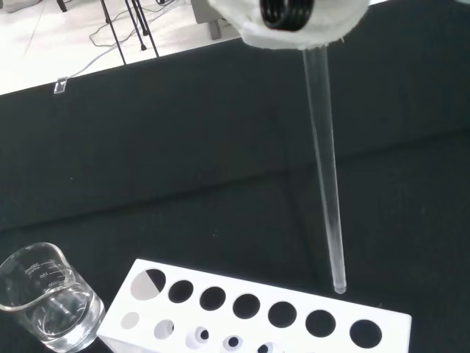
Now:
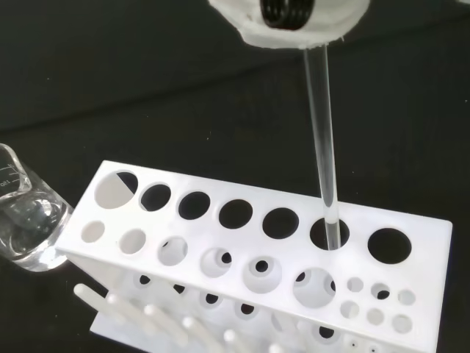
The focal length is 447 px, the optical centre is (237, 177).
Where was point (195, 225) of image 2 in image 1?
[214, 315]
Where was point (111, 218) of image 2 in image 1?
[144, 309]
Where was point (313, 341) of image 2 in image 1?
out of view
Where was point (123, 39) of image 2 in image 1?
[139, 147]
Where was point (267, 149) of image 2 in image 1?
[264, 247]
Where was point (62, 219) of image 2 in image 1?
[90, 307]
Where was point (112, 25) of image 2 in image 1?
[129, 134]
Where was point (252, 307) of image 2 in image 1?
out of view
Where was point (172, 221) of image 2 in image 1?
[195, 311]
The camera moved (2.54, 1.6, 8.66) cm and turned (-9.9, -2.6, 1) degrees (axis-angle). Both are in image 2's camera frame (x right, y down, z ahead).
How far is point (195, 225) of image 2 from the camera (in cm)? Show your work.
Same point in image 1: (214, 315)
Lens distortion: small
With the camera's turn undone = (214, 315) rotated by (9.9, 2.6, -1) degrees = (236, 234)
Shift in x = 236 − 195 = 41 px
Pixels from centre = 236 − 237 = -1 px
Depth = (focal length × move right − pixels from centre × move ahead) ÷ shift = (447 × 2.54 − (-1) × 8.66) ÷ 41 = (1135.38 − (-8.66)) ÷ 41 = 1144.04 ÷ 41 = 27.9 cm
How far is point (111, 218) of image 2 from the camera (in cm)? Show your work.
Same point in image 1: (144, 309)
Lens distortion: small
With the camera's turn undone = (144, 309) rotated by (9.9, 2.6, -1) degrees = (169, 229)
Shift in x = 169 − 111 = 58 px
Pixels from centre = 169 − 237 = -68 px
Depth = (focal length × move right − pixels from centre × move ahead) ÷ shift = (447 × 2.54 − (-68) × 8.66) ÷ 58 = (1135.38 − (-588.88)) ÷ 58 = 1724.26 ÷ 58 = 29.7 cm
